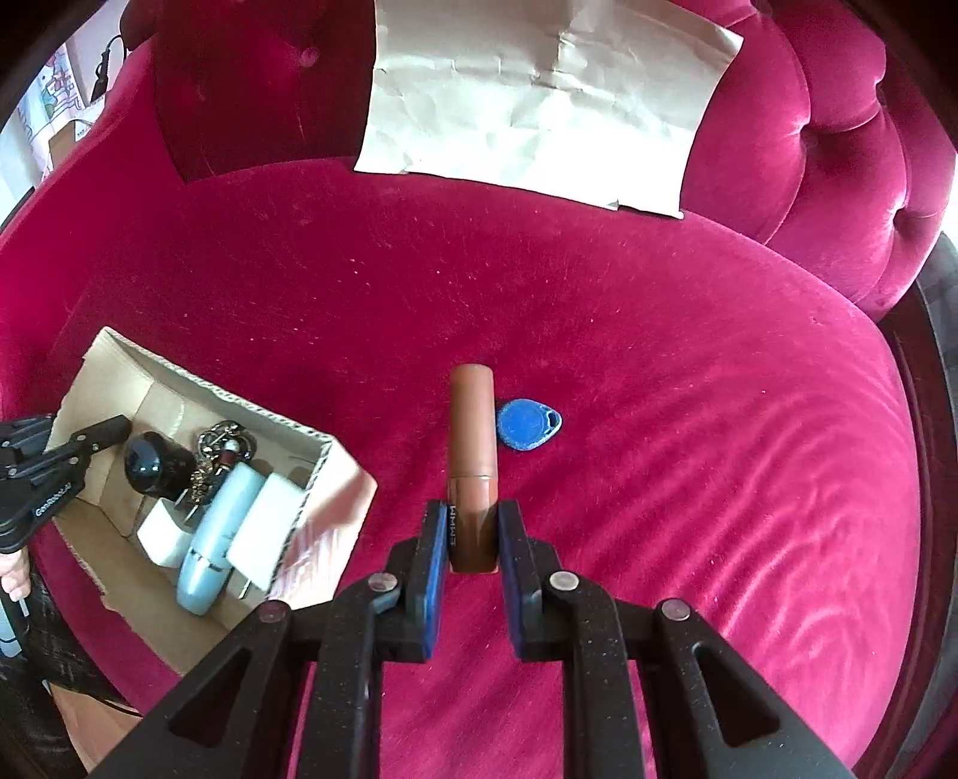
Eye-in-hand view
which of the brown cylindrical tube at 472,443 and the seat cushion at 719,449 does the camera see from farther away
The seat cushion.
Length of the brown cylindrical tube at 472,443 (longest side)? Use centimeters.
About 7.0 centimetres.
The brown cylindrical tube at 472,443: how wide? Use centimeters.
About 1.6 centimetres.
How far do you reckon the blue key fob at 528,423 is from the seat cushion at 719,449? Use centimeters.
About 12.2 centimetres.
